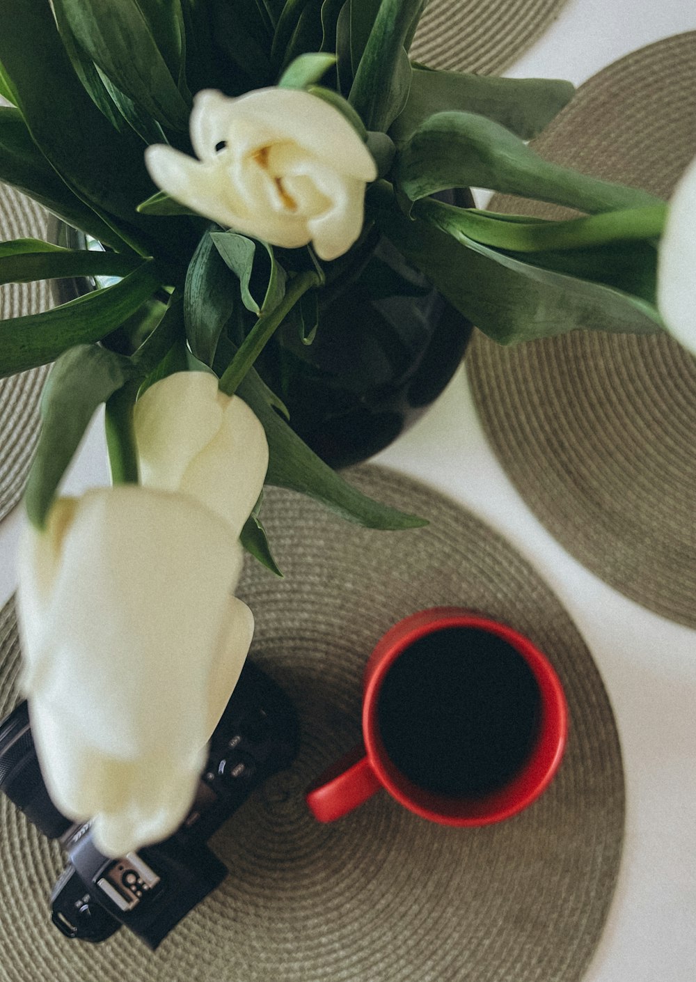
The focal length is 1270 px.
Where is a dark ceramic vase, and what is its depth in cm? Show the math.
Position in the image: (356, 354)
Edge pixels: (58, 299), (456, 369)
Size in pixels = √((456 − 58)² + (369 − 299)²) = 404 px
True size ≈ 14.6 cm
Depth = focal length × true size / size in pixels = 1270 × 14.6 / 404 = 45.9 cm
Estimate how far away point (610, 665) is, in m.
0.668
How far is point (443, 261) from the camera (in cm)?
38.9
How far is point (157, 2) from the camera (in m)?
0.372
